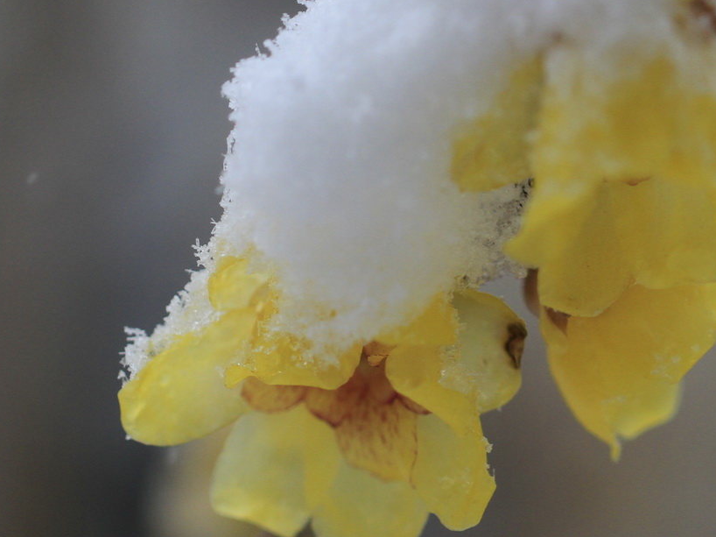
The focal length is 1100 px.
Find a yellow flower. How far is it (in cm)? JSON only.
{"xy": [632, 204], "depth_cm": 6.4}
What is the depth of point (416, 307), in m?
0.063
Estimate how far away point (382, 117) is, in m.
0.062
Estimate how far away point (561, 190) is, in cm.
5.5
